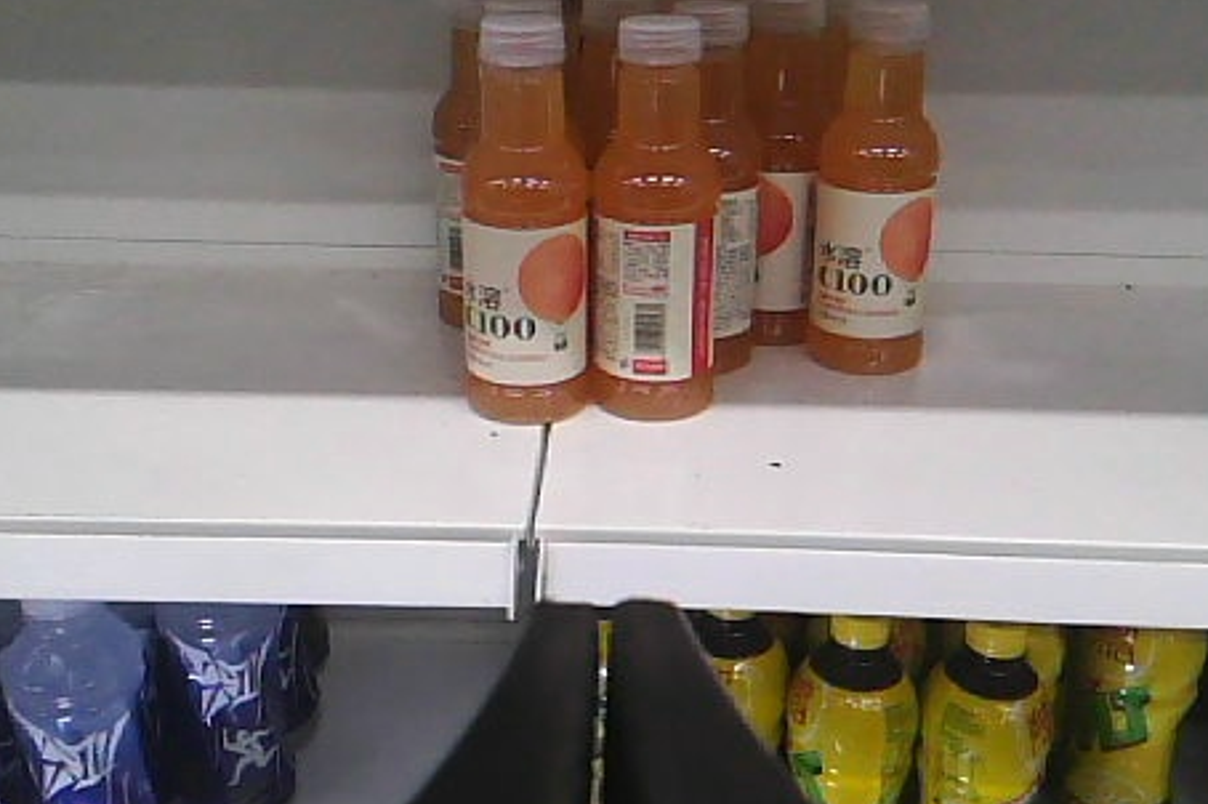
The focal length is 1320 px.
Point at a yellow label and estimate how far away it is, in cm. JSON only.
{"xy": [975, 749], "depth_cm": 67.1}
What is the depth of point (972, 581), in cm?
55.9
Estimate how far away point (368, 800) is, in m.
0.83
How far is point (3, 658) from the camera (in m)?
0.69
